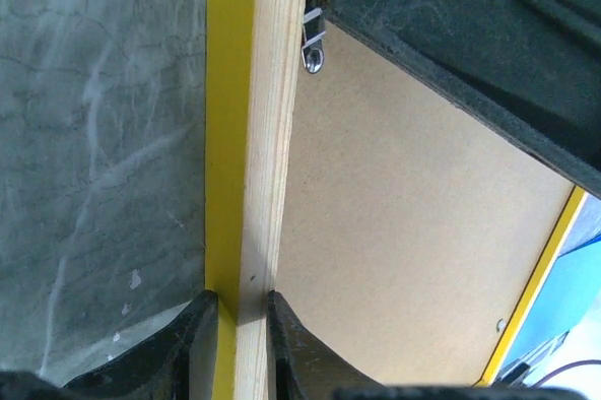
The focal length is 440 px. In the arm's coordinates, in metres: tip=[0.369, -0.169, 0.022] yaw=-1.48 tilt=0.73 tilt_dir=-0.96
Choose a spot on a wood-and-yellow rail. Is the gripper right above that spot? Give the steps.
Wood-and-yellow rail: at (256, 152)
Going straight down, the gripper lands at: (240, 297)
Error right in the image ≈ 0.002 m
Error up in the image ≈ 0.053 m
Image right, in the arm's axes = (cos(yaw), sin(yaw)) = (cos(-1.48), sin(-1.48)) = (0.091, -0.996)
Image up, in the arm's axes = (-sin(yaw), cos(yaw)) = (0.996, 0.091)
Move = error right × image right + error up × image up = 0.002 × (0.091, -0.996) + 0.053 × (0.996, 0.091) = (0.053, 0.003) m
Target = tip + move = (0.369, -0.169) + (0.053, 0.003) = (0.422, -0.166) m
Length of the move = √(0.053² + 0.003²) = 0.053 m
Lined up (within 0.02 m)? 0.053 ≥ 0.02, so no
